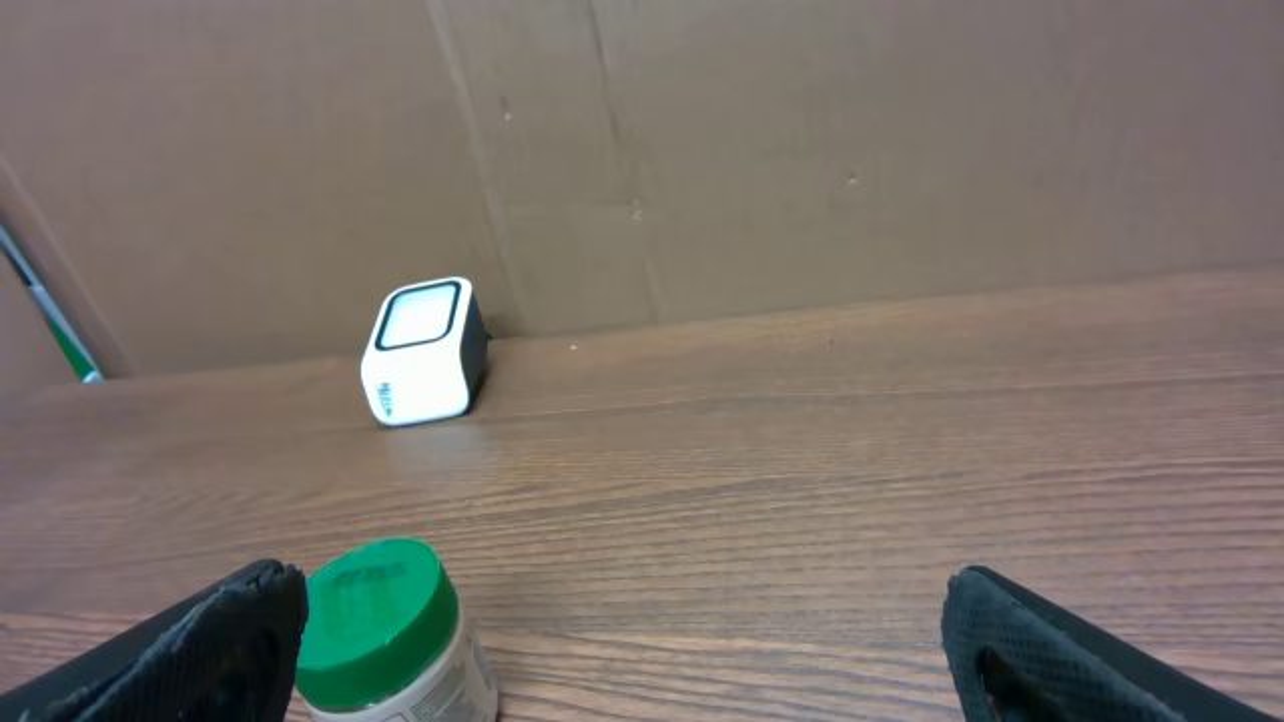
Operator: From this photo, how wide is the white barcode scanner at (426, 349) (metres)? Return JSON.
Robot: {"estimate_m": 0.116}
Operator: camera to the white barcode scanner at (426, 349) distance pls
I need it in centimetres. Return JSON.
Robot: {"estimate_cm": 55.2}
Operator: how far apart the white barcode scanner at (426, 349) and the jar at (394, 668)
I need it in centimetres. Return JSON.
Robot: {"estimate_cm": 35.1}
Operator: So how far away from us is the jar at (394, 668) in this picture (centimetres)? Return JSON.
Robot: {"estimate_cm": 23.5}
